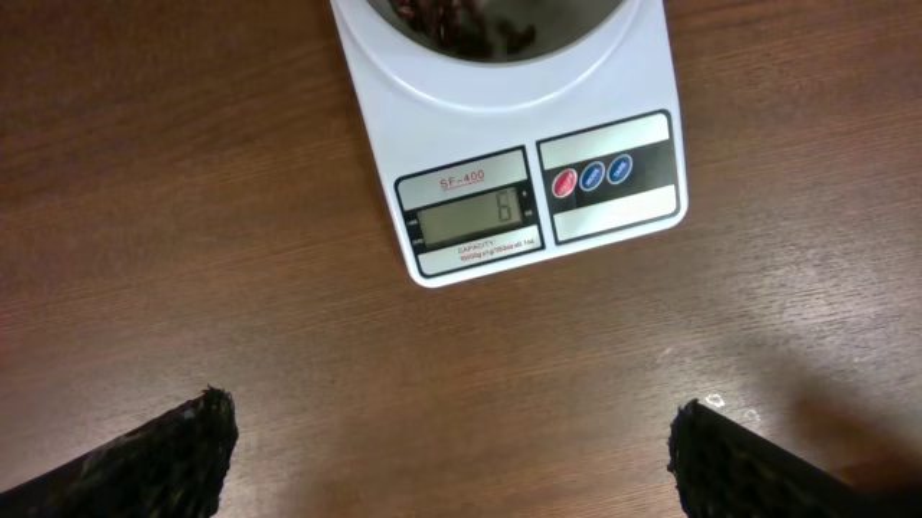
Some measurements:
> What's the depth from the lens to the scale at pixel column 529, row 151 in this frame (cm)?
23.4 centimeters
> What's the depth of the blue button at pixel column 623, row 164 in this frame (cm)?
23.8 centimeters
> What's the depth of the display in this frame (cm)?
24.2 centimeters
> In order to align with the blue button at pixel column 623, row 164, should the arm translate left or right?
Right
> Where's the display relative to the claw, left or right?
Right
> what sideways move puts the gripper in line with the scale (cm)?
3.4 centimeters to the right
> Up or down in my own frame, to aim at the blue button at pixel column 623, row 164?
Up
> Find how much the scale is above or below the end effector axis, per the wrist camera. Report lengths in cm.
1.8 centimeters up
